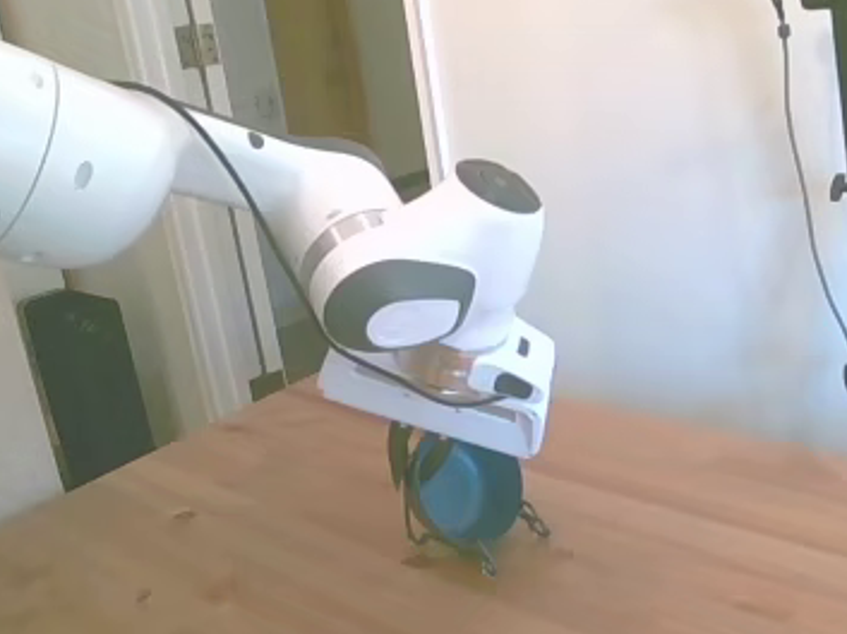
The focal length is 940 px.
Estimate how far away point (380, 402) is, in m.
0.804
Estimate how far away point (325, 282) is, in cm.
64.0
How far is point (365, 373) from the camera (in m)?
0.793
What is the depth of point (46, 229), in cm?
47.8
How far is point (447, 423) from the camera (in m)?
0.805
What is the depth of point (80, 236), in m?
0.491
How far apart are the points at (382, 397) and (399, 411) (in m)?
0.020
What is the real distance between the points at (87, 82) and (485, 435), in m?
0.443
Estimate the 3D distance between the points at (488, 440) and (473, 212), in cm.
24.2
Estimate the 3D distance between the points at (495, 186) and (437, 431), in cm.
25.0
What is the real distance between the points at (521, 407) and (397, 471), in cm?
16.2
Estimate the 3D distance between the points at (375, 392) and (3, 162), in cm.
40.8
